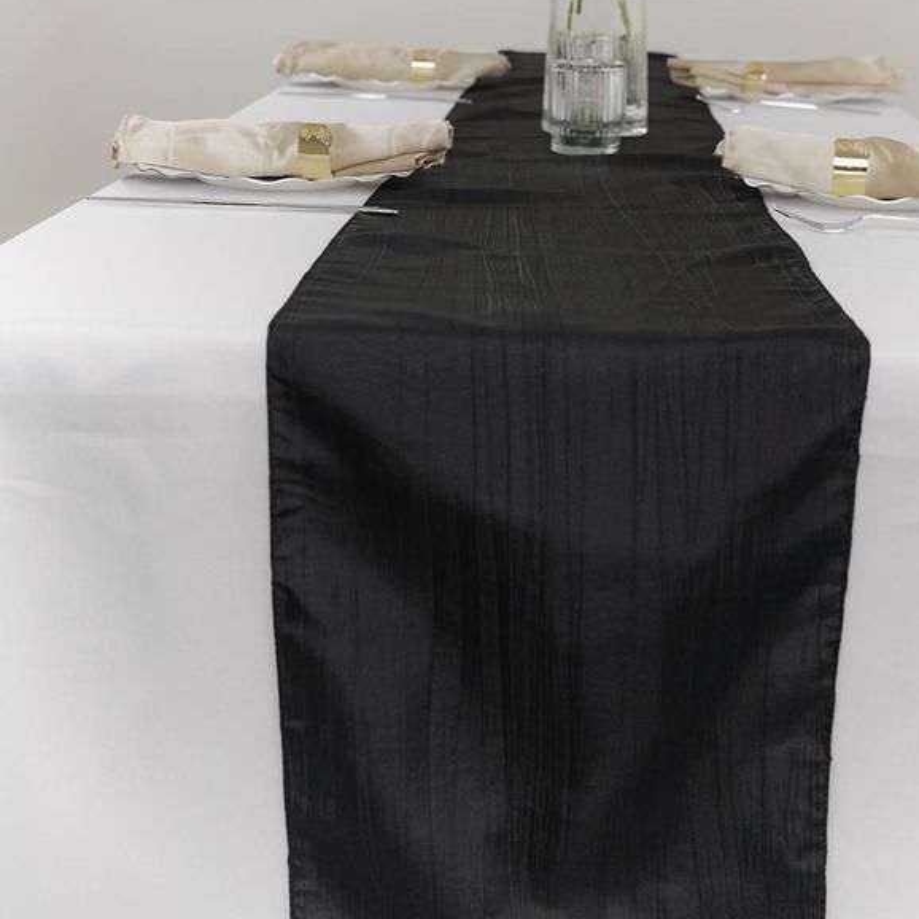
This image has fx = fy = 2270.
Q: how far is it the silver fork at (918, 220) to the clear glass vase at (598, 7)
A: 0.4m.
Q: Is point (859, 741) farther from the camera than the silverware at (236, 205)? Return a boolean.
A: False
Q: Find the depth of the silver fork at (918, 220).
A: 1.6m.
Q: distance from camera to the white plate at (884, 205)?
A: 1.7m.
